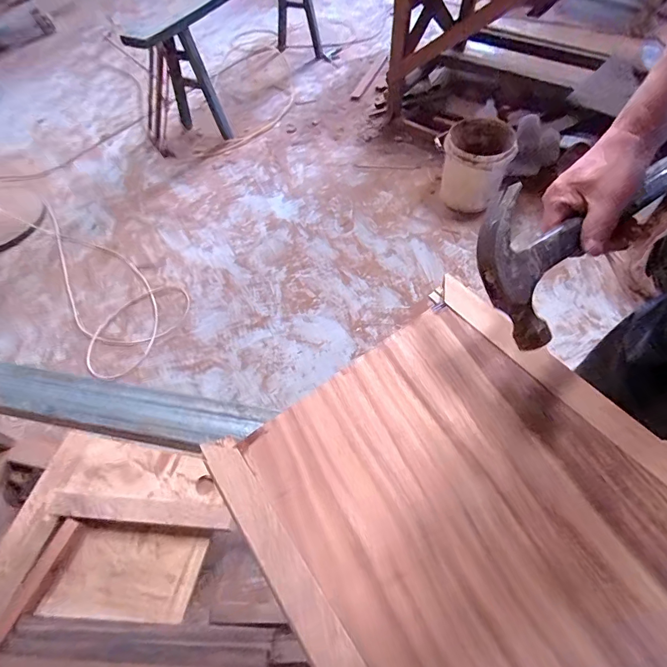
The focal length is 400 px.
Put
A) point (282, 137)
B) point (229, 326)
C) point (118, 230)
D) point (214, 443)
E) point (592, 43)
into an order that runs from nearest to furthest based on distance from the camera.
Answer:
1. point (214, 443)
2. point (229, 326)
3. point (118, 230)
4. point (282, 137)
5. point (592, 43)

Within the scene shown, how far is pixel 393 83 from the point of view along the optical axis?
1825 mm

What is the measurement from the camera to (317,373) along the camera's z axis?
48.64 inches

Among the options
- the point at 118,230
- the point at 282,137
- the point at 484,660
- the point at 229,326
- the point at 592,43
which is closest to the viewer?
the point at 484,660

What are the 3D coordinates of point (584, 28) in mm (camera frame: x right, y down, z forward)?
(1323, -1606, 2098)

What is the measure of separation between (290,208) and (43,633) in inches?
57.45

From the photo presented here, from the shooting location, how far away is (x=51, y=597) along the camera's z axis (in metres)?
0.771

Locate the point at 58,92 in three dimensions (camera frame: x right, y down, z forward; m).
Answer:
(-1.299, -1.139, 1.881)

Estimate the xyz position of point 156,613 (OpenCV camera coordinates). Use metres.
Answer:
(-0.338, 0.534, 0.758)

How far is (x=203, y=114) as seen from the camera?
6.796 feet

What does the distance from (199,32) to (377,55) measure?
0.983m

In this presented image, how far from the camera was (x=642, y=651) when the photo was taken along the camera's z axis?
282 mm

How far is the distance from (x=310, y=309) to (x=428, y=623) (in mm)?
1132

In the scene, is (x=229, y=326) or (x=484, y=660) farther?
(x=229, y=326)

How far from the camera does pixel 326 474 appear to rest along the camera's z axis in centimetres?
37.0

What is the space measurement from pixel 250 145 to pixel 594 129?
153.0 centimetres

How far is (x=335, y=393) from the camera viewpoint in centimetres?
41.4

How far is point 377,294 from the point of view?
140.6 cm

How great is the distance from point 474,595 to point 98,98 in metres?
2.527

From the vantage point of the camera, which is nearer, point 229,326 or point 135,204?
point 229,326

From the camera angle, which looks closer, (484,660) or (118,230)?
(484,660)

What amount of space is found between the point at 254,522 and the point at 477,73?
239.2cm

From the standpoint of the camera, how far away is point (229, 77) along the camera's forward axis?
2089 mm
